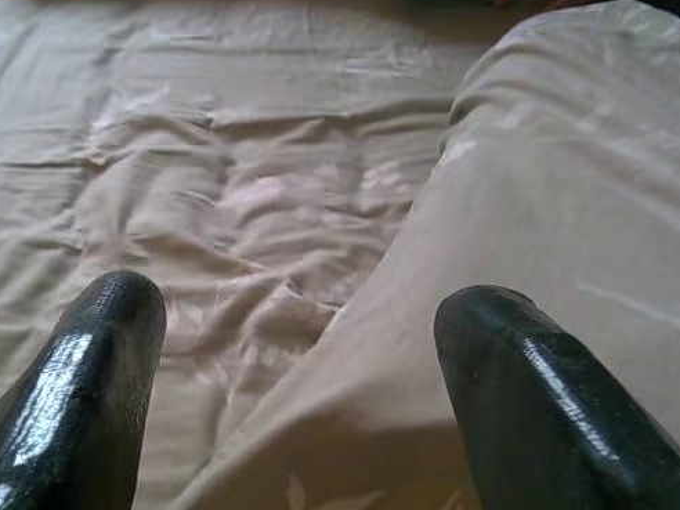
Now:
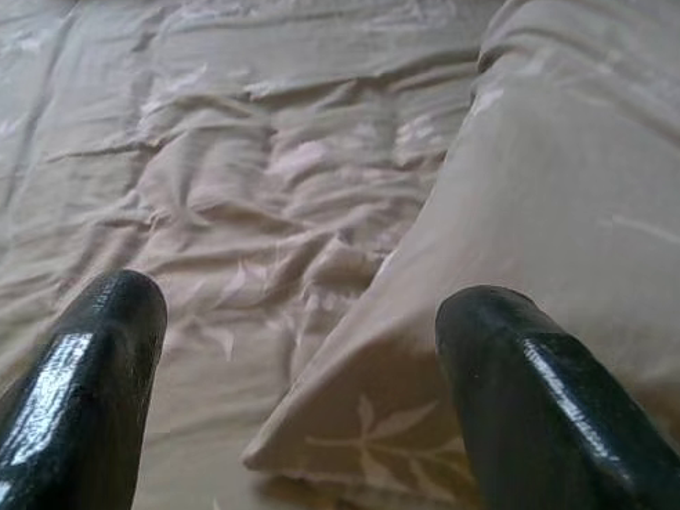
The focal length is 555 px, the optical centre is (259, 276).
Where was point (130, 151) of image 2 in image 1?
[72, 167]
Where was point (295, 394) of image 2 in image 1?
[216, 465]
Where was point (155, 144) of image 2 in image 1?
[101, 162]
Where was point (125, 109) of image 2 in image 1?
[73, 123]
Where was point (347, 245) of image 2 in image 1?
[296, 293]
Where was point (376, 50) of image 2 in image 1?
[348, 91]
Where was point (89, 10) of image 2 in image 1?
[53, 18]
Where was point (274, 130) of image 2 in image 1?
[232, 161]
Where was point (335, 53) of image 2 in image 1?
[305, 89]
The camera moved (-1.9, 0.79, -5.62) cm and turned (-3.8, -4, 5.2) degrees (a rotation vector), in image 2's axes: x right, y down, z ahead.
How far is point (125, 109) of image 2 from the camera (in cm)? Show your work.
In image 1: (73, 123)
Lens distortion: small
Without the rotation = (73, 123) rotated by (3.8, 4, -5.2) degrees = (97, 102)
Shift in x = 97 - 125 = -28 px
Pixels from centre = 97 - 259 = -162 px
Depth = (focal length · move right - pixels from centre · move ahead) / shift = (555 · (-1.9) - (-162) · (-5.62)) / (-28) = (-1054.5 - 910.44) / (-28) = -1964.94 / (-28) = 70.2 cm
